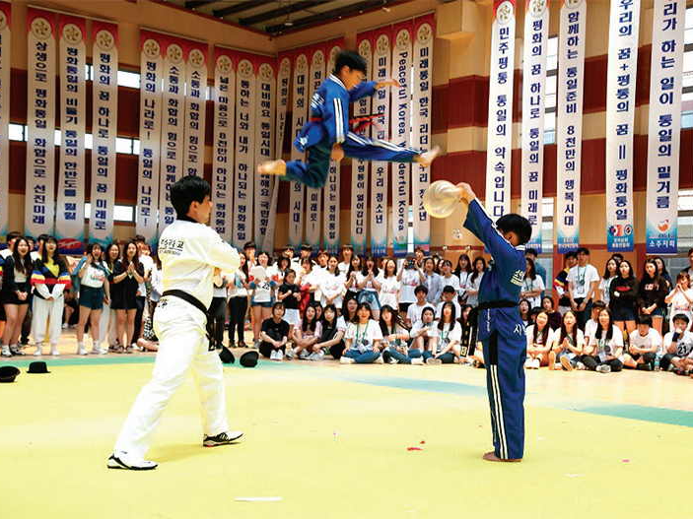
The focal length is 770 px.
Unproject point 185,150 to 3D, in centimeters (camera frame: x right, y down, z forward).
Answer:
(-446, -304, 2149)

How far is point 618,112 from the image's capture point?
14.8 meters

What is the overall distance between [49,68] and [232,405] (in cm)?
1482

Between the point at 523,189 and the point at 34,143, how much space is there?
12.0 meters

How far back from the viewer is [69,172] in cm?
1970

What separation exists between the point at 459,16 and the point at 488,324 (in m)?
14.5

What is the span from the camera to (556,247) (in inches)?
628

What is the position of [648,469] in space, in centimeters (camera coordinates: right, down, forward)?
(192, 133, 487)

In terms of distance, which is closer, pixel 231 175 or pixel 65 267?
pixel 65 267

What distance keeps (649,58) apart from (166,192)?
12.6 meters

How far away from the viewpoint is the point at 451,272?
14530 millimetres

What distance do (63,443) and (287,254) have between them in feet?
30.8

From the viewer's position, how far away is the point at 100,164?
20.2m

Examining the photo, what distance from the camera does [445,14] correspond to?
1854 centimetres

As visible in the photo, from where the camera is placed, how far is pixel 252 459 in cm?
503

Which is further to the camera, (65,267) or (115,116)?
(115,116)

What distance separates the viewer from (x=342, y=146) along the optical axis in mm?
6521

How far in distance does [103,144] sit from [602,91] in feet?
40.9

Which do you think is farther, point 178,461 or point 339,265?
point 339,265

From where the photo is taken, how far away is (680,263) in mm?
14913

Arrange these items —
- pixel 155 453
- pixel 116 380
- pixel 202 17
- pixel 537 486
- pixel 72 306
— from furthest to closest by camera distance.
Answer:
pixel 202 17 > pixel 72 306 > pixel 116 380 > pixel 155 453 > pixel 537 486

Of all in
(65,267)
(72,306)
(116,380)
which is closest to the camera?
(116,380)

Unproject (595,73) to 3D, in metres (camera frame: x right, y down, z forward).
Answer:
(5.43, -4.06, 16.71)
